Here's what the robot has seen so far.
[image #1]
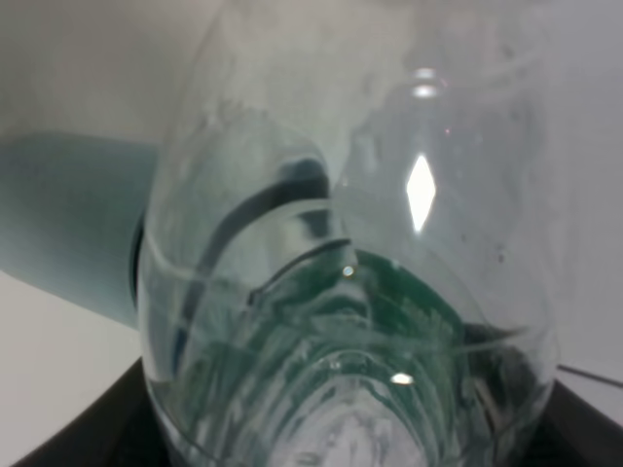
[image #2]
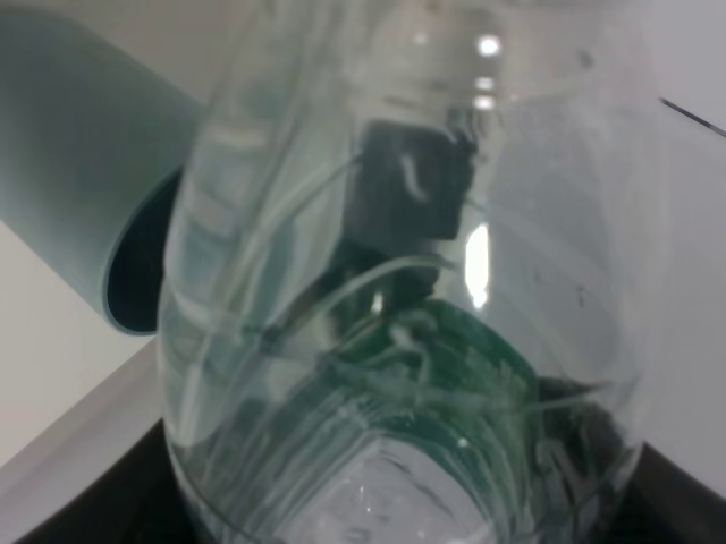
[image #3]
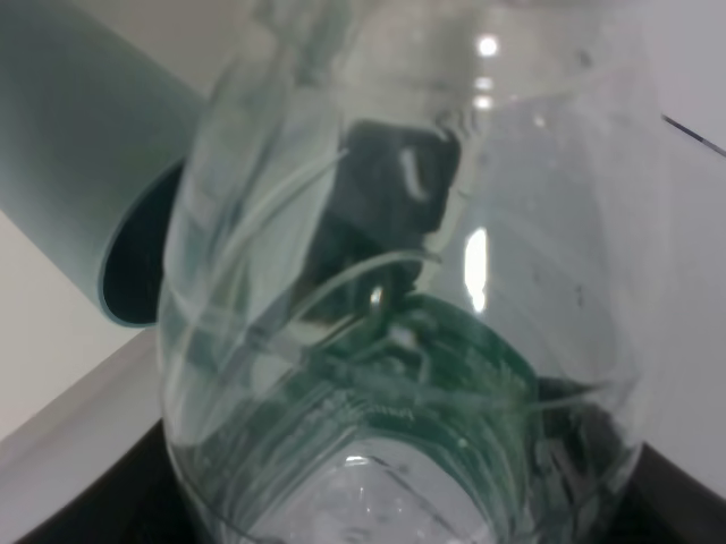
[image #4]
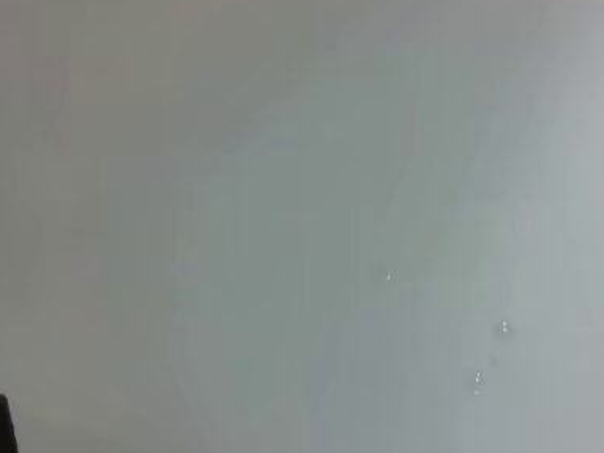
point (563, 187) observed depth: 0.429 metres
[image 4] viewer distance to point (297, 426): 0.352 metres
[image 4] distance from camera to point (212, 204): 0.411 metres
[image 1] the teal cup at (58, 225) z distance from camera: 0.224 metres
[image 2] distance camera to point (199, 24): 0.329 metres
